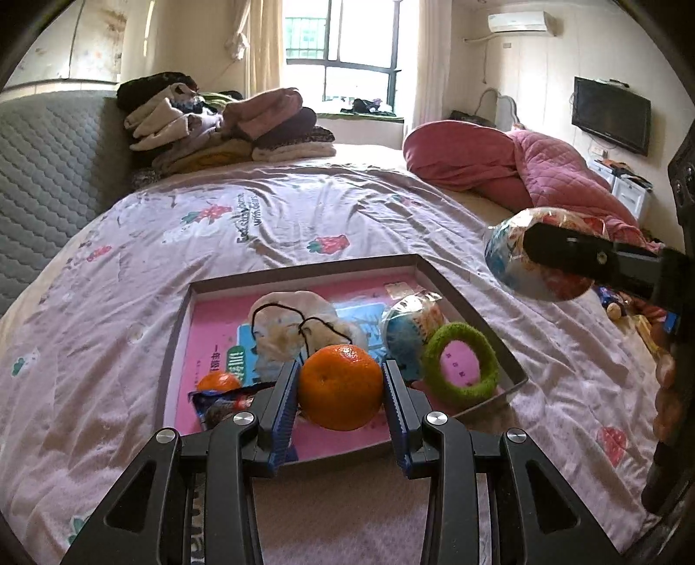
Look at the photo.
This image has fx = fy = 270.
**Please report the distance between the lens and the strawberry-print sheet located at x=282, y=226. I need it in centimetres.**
~46.7 centimetres

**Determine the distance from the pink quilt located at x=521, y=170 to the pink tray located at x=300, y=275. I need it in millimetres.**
~755 millimetres

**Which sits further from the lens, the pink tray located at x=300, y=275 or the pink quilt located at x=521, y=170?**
The pink quilt

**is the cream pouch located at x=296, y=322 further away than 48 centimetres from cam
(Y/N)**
N

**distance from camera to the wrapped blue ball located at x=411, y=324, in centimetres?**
~22.1 centimetres

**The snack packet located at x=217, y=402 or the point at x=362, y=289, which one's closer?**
The snack packet located at x=217, y=402

